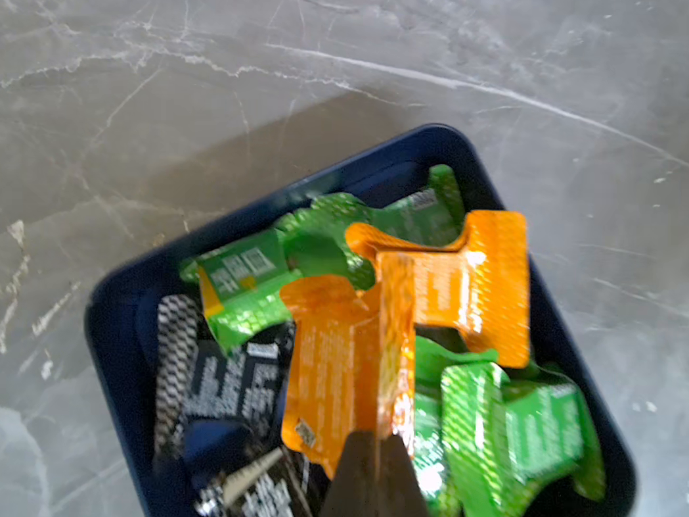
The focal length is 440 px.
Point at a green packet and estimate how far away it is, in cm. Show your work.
Pixel: (518, 432)
Edges: (449, 461), (589, 419)
Size in the image = √((589 − 449)² + (461 − 419)²) = 146 px
True size ≈ 7.1 cm
Distance = focal length × true size ÷ size in the image = 440 × 7.1 ÷ 146 = 21.4 cm
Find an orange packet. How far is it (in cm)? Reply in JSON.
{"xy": [470, 276], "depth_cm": 20.7}
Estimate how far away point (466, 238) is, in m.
0.207
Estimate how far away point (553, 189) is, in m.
0.279
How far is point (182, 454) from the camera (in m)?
0.214
